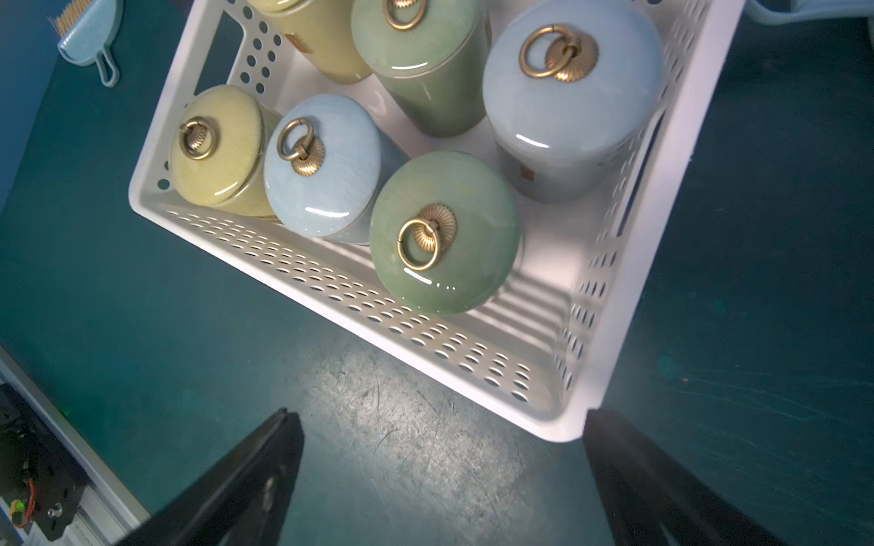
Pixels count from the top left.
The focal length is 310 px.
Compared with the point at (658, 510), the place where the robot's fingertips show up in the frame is higher.
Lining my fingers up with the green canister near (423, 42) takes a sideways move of 1.3 centimeters left.
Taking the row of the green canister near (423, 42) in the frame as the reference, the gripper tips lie below it.
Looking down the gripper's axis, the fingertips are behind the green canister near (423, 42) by 13.8 centimeters.
